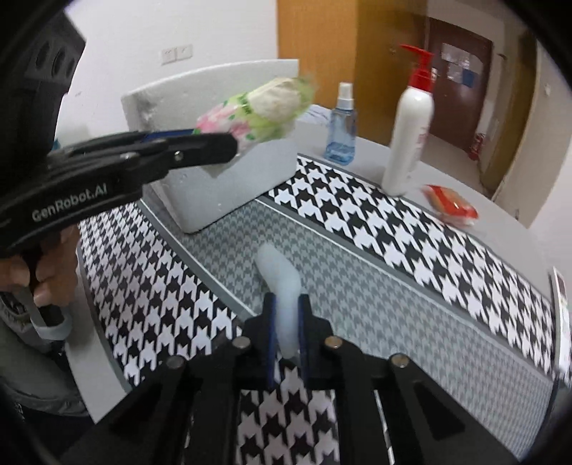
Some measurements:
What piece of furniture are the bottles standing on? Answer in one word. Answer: Table
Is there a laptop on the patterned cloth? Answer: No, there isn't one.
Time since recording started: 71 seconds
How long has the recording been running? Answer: 71 seconds
distance from camera to the spot at pixel 198,312? Use millimeters. Answer: The depth of the spot at pixel 198,312 is 167 mm.
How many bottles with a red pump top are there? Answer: There is one bottle with a red pump top.
